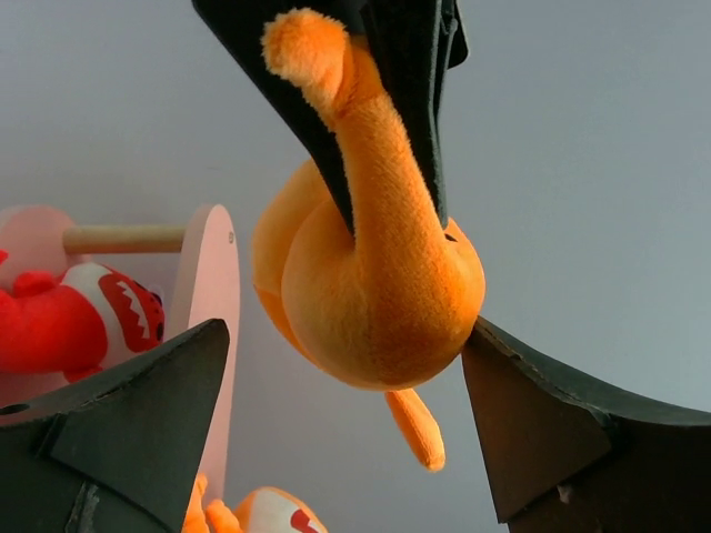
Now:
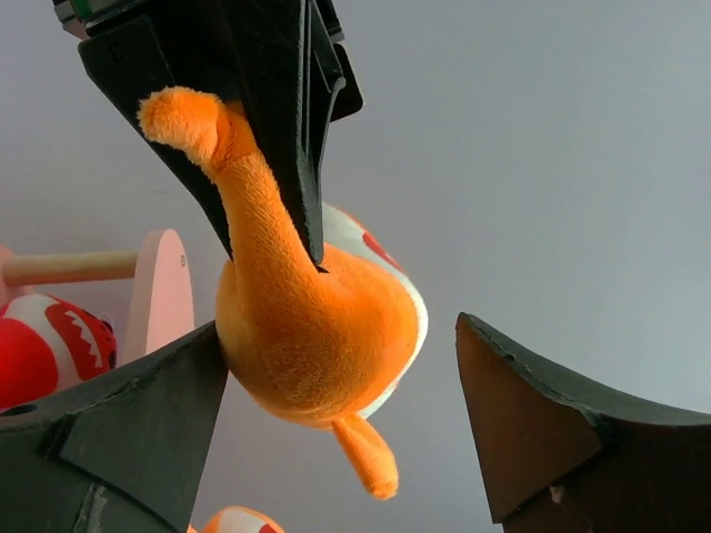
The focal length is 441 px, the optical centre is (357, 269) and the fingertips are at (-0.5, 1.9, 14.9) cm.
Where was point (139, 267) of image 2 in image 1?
[186, 241]
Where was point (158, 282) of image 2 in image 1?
[204, 258]
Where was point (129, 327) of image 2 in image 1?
[173, 301]
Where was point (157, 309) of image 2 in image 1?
[202, 285]
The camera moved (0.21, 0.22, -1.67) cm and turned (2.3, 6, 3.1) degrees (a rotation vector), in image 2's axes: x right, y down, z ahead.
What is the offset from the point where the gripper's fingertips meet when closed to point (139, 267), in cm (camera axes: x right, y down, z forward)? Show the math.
Match in image 1: (186, 241)
Lens distortion: small
With the camera's turn undone = (186, 241) rotated by (-2.3, -6, -3.1) degrees = (130, 269)
Disparity in x = 130 - 139 = -9 px, too small to triangulate
Estimated depth ≈ 35.5 cm
Right of the camera ≈ -17.7 cm
Down from the camera ≈ -0.2 cm
From the fingertips = (right, down, depth) - fingertips = (-17.7, -0.2, 35.5) - (-0.5, 1.9, 14.9) = (-17.2, -2.1, 20.6) cm
Between the fingers? no
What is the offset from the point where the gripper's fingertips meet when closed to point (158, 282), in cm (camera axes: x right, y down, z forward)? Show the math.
Match in image 1: (204, 258)
Lens distortion: small
With the camera's turn undone = (204, 258) rotated by (-2.3, -6, -3.1) degrees = (150, 286)
Disparity in x = 150 - 158 = -8 px, too small to triangulate
Estimated depth ≈ 36.4 cm
Right of the camera ≈ -16.6 cm
Down from the camera ≈ 1.1 cm
From the fingertips = (right, down, depth) - fingertips = (-16.6, 1.1, 36.4) - (-0.5, 1.9, 14.9) = (-16.1, -0.8, 21.5) cm
Between the fingers? no
